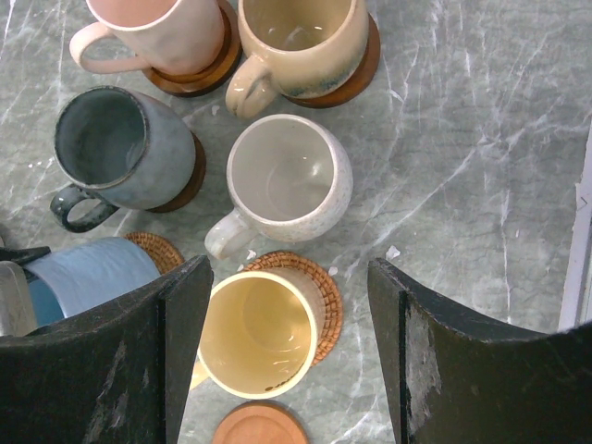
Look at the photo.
the spot at pixel x=447, y=381 z distance from camera:
6.7cm
the spot at pixel x=295, y=140 z distance from camera:
28.1cm
the spot at pixel x=289, y=117 z distance from camera:
25.1cm
the spot at pixel x=473, y=356 z distance from camera:
5.7cm
the spot at pixel x=524, y=275 z distance from camera:
31.0cm
